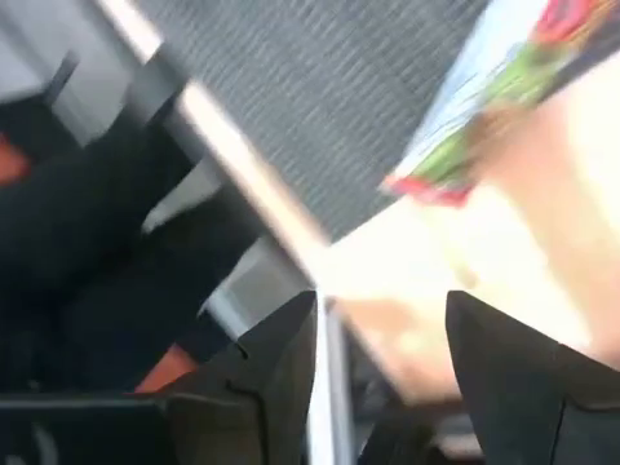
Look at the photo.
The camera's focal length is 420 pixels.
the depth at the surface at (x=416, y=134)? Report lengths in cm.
~19.9 cm
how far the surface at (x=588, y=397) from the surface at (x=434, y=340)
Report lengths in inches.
~8.4 in
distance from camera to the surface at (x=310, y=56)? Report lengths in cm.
~21.0 cm
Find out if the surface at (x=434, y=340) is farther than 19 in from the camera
No
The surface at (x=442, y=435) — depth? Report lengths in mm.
~273 mm
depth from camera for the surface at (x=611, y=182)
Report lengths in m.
~0.162 m
